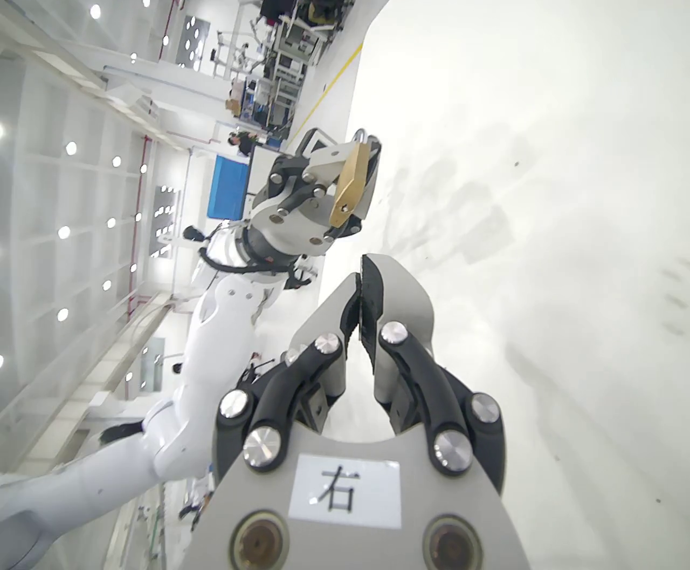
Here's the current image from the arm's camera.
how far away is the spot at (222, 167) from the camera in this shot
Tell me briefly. Somewhere near 1.80 m.
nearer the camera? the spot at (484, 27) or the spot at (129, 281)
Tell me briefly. The spot at (484, 27) is nearer.
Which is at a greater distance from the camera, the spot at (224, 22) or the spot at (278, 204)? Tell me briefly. Looks like the spot at (224, 22).
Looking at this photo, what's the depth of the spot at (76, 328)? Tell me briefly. It's 4.03 m away.
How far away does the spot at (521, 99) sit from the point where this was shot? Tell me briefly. About 0.19 m.
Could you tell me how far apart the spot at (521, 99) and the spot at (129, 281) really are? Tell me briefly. approx 6.91 m
